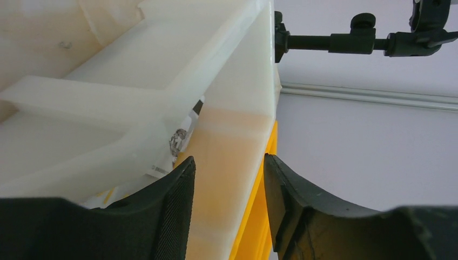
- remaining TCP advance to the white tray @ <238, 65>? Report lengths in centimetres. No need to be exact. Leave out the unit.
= 8
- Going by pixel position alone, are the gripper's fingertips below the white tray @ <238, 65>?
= yes
